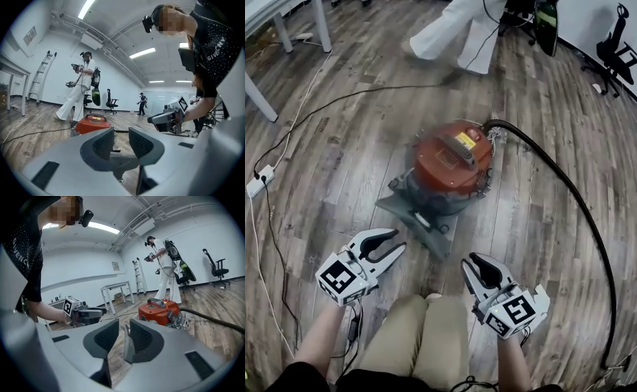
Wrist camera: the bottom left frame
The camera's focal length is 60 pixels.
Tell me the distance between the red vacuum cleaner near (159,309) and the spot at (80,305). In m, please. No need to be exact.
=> 0.41 m.
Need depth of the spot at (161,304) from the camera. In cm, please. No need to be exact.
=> 30 cm.
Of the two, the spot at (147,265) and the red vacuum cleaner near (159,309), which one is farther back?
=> The spot at (147,265).
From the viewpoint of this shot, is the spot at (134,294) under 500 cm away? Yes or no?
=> Yes.
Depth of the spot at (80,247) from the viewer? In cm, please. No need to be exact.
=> 219 cm.
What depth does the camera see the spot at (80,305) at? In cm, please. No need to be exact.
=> 23 cm.
